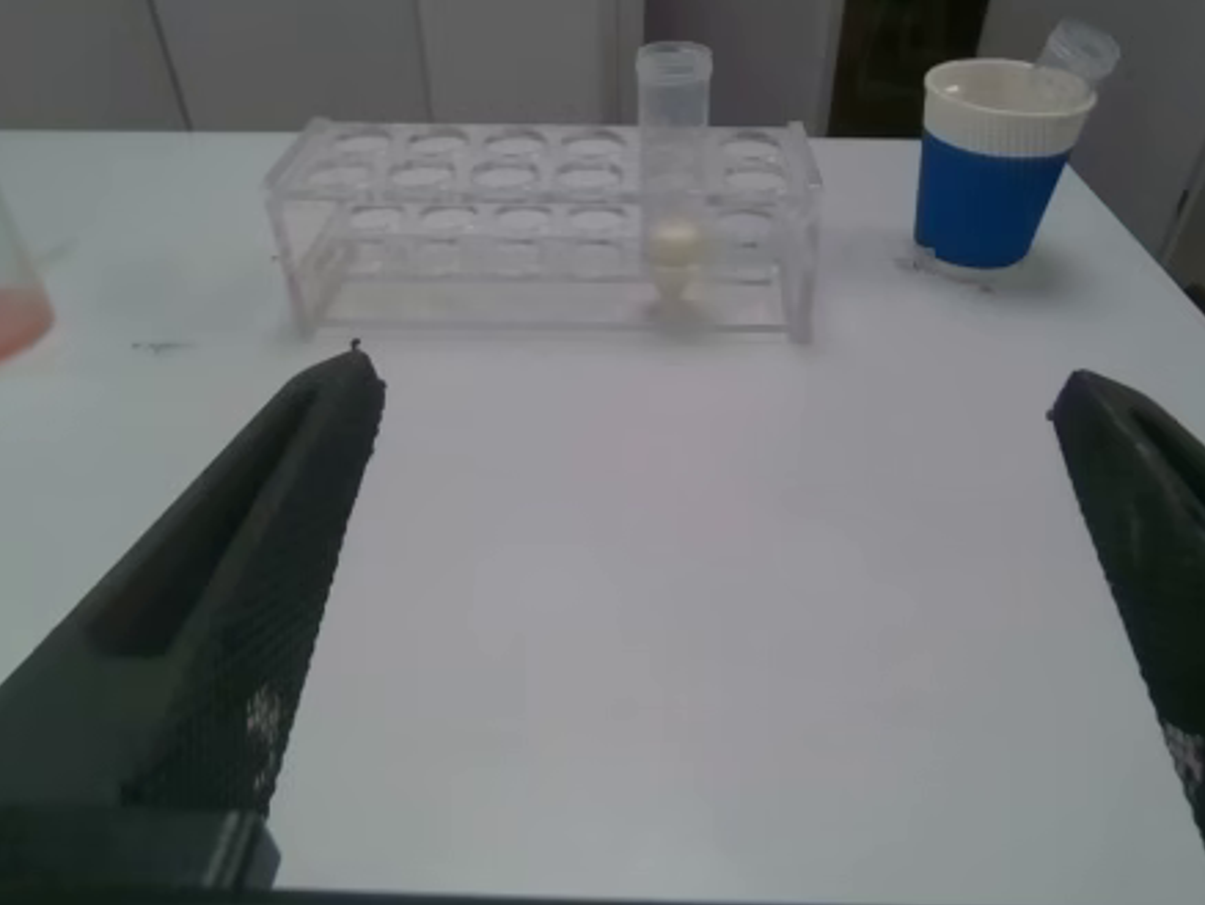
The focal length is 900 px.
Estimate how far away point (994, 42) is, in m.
1.445
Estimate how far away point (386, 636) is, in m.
0.286
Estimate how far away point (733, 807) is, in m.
0.242
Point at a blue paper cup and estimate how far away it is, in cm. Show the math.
Pixel: (994, 174)
Edge pixels: (997, 267), (1011, 61)
Size in the image = sqrt((1011 - 997)^2 + (267 - 61)^2) = 206 px
Actual size: about 10.2 cm
Distance from the camera = focal length * actual size / size in the image = 900 * 10.2 / 206 = 44.6 cm
